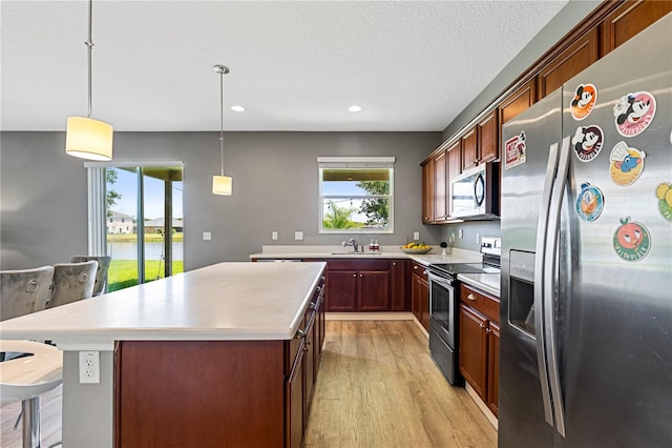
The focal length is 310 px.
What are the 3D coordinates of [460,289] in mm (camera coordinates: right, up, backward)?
(933, -492, -2340)

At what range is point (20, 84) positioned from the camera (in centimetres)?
317

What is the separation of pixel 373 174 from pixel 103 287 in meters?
3.82

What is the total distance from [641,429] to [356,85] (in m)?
3.14

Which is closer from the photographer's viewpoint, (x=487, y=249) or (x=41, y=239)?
(x=487, y=249)

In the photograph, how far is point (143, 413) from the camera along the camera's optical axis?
107cm

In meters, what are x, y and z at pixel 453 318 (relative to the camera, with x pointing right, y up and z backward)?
(0.89, -0.71, -2.37)

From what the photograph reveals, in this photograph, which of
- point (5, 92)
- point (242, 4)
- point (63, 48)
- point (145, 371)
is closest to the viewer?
point (145, 371)

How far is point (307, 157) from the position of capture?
4828mm

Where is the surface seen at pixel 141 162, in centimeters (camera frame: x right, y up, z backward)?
(-301, 95, -482)

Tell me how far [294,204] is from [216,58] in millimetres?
2468

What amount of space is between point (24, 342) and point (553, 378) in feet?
7.27

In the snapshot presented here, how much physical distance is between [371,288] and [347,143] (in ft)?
7.31

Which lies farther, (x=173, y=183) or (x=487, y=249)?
(x=173, y=183)

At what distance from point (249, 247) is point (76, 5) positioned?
3.34 m

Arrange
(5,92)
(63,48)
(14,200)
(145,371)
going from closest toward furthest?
1. (145,371)
2. (63,48)
3. (5,92)
4. (14,200)

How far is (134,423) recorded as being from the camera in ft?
3.51

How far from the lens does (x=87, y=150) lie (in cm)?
160

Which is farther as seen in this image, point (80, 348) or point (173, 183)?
point (173, 183)

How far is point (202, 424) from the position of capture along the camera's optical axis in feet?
3.48

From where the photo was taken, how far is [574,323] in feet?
3.33

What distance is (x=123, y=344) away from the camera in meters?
1.07

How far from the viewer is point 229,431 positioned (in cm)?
106
